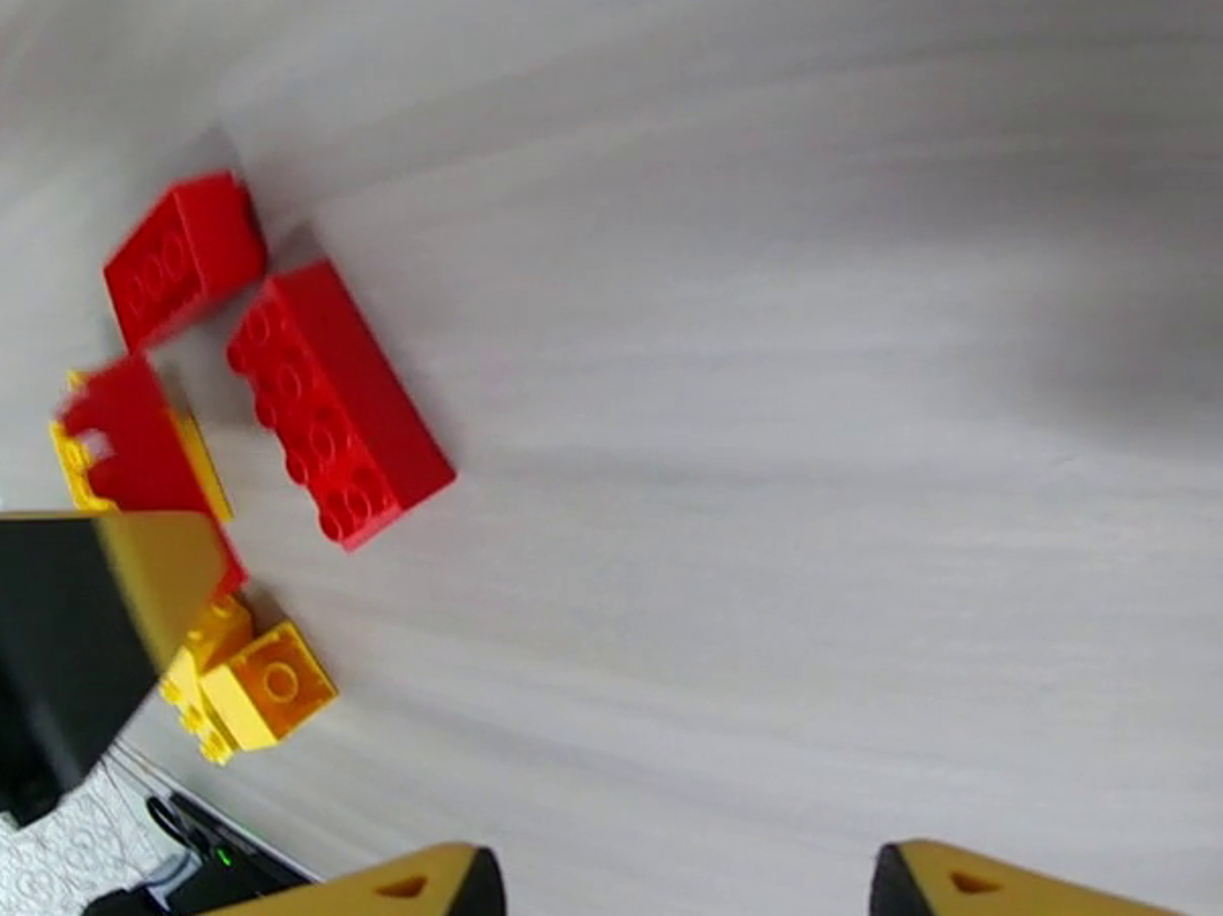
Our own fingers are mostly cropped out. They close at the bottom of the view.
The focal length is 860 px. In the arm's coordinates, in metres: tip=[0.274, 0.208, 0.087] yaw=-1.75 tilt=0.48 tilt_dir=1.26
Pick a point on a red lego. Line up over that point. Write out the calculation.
Red lego: at (360, 445)
Going straight down, the gripper lands at: (909, 577)
Error right in the image ≈ -0.119 m
Error up in the image ≈ 0.012 m
Image right, in the arm's axes = (cos(yaw), sin(yaw)) = (cos(-1.75), sin(-1.75)) = (-0.178, -0.984)
Image up, in the arm's axes = (-sin(yaw), cos(yaw)) = (0.984, -0.178)
Move = error right · image right + error up · image up = -0.119 · (-0.178, -0.984) + 0.012 · (0.984, -0.178) = (0.033, 0.115) m
Goal = tip + move = (0.274, 0.208) + (0.033, 0.115) = (0.307, 0.323) m
Length of the move = √(0.033² + 0.115²) = 0.120 m
Lined up to begin with (within 0.02 m)? 0.120 ≥ 0.02, so no
